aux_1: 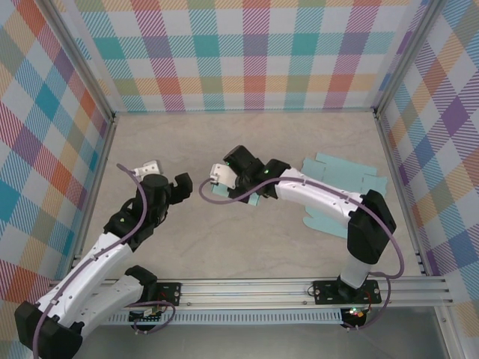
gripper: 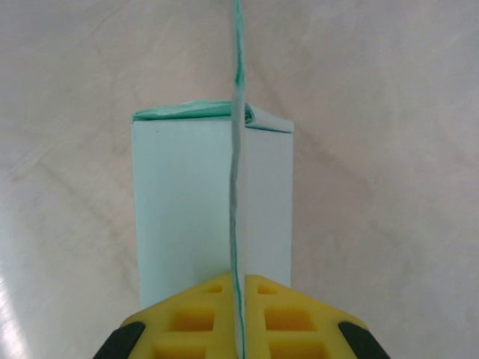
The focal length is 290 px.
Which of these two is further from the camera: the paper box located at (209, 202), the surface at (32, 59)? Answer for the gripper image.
the surface at (32, 59)
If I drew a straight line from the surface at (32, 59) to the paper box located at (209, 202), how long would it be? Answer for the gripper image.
20.6 centimetres
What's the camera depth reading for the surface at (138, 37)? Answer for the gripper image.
23.6 centimetres
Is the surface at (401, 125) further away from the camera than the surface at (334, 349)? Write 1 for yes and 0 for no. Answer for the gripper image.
1
